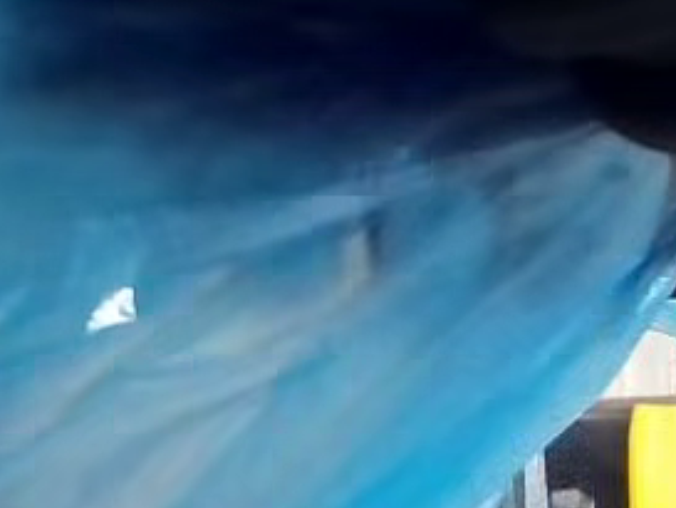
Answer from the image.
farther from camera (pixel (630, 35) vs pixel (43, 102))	pixel (43, 102)
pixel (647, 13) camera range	56 millimeters
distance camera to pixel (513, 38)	72 millimeters
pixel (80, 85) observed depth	141 millimeters
